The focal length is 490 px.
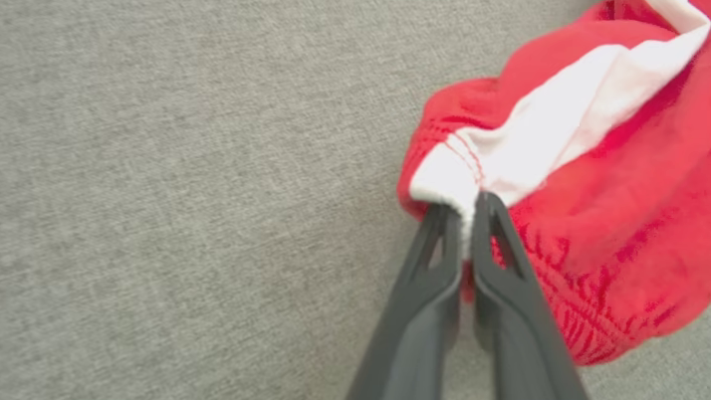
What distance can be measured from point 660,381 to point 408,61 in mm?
166

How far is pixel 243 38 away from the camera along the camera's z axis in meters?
0.191

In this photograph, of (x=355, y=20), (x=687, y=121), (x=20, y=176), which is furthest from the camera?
(x=355, y=20)

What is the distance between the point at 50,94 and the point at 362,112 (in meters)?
0.098

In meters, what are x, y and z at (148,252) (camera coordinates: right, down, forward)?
(-0.058, 0.015, 0.152)

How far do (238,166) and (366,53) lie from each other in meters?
0.072

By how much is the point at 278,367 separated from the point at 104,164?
0.080 m

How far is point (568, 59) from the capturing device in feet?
0.438

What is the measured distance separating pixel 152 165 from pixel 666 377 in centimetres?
20.2

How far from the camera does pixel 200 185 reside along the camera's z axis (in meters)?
0.163

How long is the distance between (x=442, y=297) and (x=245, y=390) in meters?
0.089

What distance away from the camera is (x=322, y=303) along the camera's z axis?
15.5 cm

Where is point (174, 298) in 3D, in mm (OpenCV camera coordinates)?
(-49, 27, 148)

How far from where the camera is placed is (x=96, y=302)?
144 mm

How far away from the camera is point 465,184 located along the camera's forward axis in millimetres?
93

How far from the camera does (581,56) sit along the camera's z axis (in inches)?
5.29

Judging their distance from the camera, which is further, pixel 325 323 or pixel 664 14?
pixel 664 14

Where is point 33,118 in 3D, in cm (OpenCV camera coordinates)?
(-9.5, -2.5, 16.3)

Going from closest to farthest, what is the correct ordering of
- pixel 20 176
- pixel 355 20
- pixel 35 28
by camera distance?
pixel 20 176
pixel 35 28
pixel 355 20

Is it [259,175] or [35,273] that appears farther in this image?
[259,175]

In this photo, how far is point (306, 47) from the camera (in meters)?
0.195

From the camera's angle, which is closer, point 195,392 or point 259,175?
point 195,392

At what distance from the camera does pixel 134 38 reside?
18.2 cm
